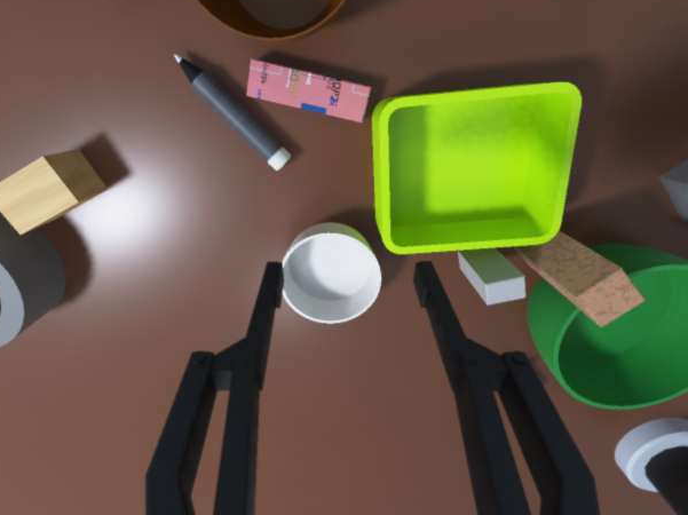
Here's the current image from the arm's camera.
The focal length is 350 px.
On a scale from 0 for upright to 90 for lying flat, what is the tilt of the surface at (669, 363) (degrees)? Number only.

5

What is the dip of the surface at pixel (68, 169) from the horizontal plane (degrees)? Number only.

90

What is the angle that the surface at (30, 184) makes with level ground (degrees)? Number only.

0

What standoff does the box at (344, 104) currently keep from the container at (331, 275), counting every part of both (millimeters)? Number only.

81

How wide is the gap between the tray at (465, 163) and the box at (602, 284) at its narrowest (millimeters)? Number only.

12

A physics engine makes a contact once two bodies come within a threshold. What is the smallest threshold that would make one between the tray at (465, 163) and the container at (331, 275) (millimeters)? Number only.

13

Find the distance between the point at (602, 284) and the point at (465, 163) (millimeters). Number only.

120

